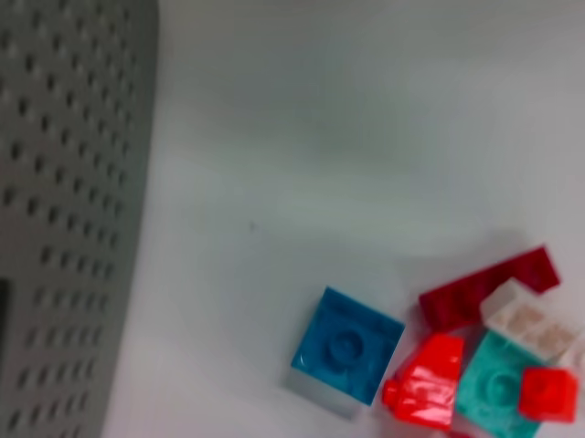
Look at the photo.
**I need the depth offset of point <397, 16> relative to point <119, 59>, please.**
5.3 cm more distance.

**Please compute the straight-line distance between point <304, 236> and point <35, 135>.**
The distance is about 11.2 cm.

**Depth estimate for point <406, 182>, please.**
21.7 cm from the camera.

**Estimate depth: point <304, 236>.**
21.5 cm or so.

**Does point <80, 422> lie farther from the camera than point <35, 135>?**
yes

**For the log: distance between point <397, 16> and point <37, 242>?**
Close to 16.6 cm.

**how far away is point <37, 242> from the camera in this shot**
Its depth is about 13.3 cm.

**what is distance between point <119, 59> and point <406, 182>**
They're about 11.3 cm apart.

